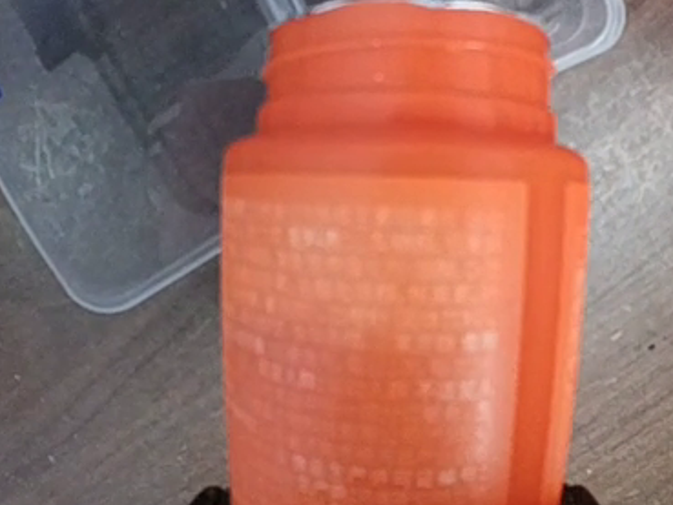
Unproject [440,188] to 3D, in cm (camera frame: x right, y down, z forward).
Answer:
(1.1, -0.7, 6.3)

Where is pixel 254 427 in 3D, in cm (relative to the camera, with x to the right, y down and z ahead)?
(-1.1, 2.2, 7.6)

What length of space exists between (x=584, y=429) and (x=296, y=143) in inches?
6.20

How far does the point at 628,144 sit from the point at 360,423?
117mm

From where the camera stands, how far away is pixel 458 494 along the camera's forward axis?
0.067 metres

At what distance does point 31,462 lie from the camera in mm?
181

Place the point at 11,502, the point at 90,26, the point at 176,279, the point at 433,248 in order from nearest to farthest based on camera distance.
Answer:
the point at 433,248 → the point at 90,26 → the point at 176,279 → the point at 11,502

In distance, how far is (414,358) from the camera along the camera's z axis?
0.214 ft

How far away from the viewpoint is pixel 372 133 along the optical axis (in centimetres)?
6.6

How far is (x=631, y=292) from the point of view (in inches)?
6.40

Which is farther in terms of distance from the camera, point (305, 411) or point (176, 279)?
point (176, 279)

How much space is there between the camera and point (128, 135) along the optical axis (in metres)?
0.141

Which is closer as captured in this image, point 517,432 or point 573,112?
point 517,432

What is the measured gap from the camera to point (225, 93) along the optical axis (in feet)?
0.452

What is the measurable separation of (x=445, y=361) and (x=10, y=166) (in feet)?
0.419

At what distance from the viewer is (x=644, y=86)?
139 mm

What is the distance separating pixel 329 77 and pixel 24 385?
149mm

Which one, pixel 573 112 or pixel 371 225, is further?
pixel 573 112

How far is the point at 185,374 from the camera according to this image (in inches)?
6.61

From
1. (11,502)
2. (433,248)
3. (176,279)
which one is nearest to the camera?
(433,248)

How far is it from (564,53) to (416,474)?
110 mm

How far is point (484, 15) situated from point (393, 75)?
0.54 inches

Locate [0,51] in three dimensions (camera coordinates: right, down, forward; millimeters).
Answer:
(-84, -47, 131)
